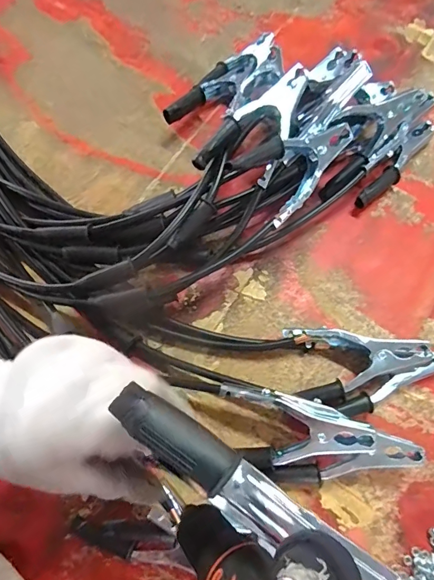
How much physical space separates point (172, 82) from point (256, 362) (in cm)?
40.9

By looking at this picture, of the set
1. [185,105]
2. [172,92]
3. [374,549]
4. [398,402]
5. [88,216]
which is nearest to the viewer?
[374,549]

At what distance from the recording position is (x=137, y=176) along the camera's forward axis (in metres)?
0.513

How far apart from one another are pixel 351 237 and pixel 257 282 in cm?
12.6

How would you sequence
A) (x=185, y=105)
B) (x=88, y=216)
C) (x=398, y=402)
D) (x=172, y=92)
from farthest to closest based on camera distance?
(x=172, y=92) → (x=185, y=105) → (x=88, y=216) → (x=398, y=402)

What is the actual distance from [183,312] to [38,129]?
0.323 metres

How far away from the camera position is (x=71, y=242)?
0.438m

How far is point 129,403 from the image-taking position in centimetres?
17.3

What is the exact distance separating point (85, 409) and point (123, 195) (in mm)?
352

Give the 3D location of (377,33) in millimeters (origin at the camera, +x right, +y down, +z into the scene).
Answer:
(231, -367, 621)

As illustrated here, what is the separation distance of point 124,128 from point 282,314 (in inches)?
12.67

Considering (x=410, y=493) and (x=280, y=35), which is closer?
(x=410, y=493)

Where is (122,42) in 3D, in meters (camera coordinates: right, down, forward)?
(-0.137, -0.351, 0.610)

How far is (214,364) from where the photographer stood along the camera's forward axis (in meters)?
0.418

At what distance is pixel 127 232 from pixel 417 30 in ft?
1.722

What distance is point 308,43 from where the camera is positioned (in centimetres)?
60.2

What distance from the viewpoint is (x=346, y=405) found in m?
0.381

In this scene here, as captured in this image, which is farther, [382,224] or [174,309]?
[382,224]

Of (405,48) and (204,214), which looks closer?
(204,214)

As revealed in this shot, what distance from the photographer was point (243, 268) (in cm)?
46.1

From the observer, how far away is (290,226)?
462 mm

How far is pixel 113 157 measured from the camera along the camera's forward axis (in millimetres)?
527

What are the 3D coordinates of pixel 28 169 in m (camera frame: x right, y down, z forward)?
(-0.237, -0.148, 0.519)
